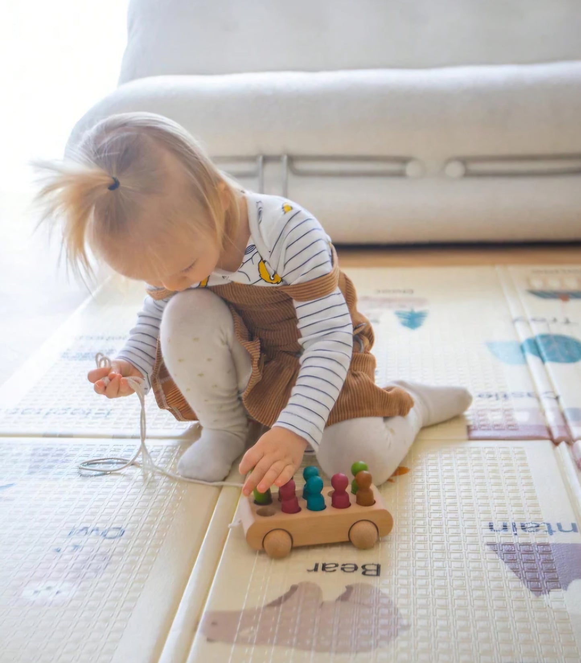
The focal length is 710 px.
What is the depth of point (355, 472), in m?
0.718
